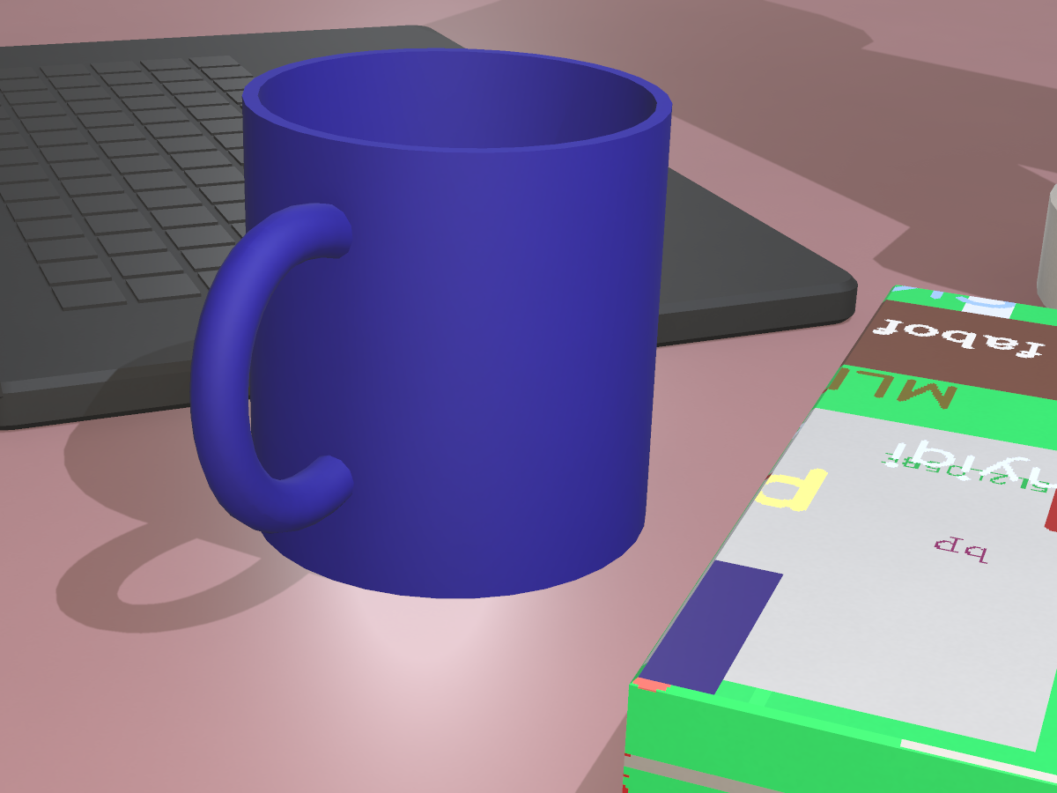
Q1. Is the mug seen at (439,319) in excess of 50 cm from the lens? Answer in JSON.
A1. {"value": false}

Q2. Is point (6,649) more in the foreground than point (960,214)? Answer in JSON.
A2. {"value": true}

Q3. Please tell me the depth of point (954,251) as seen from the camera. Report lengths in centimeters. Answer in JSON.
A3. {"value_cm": 56.8}

